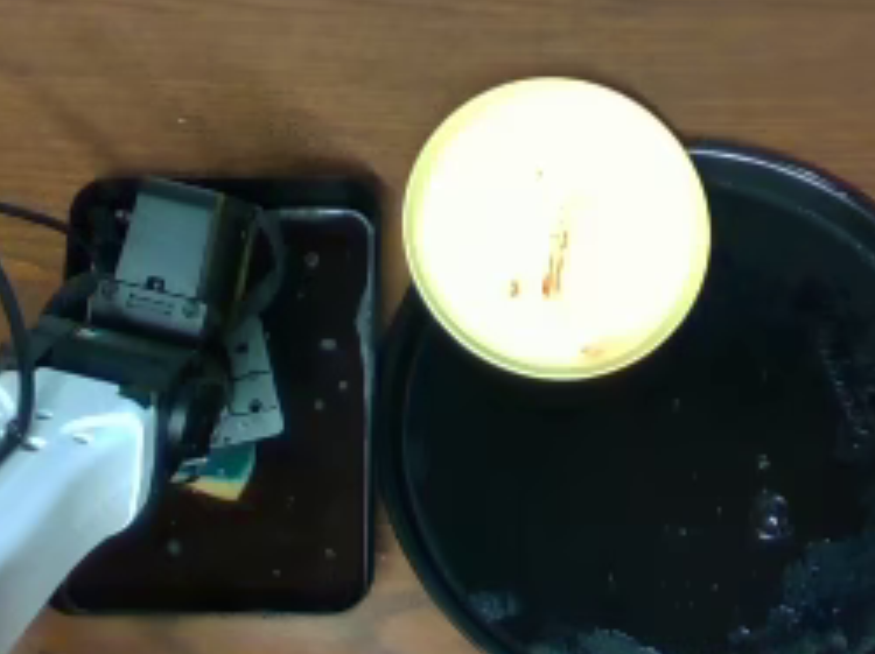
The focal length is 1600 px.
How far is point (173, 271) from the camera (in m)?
0.695
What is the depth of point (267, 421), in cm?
82.1
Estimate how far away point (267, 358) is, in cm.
82.0
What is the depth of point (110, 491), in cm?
60.1
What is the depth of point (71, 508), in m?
0.572
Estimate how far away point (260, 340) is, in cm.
82.0
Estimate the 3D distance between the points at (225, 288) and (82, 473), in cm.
16.8
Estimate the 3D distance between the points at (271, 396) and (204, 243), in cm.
14.5
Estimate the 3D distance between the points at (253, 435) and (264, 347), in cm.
4.5
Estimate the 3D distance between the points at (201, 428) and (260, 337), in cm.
15.1
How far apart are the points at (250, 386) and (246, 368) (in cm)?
0.9
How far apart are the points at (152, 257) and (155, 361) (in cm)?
7.1
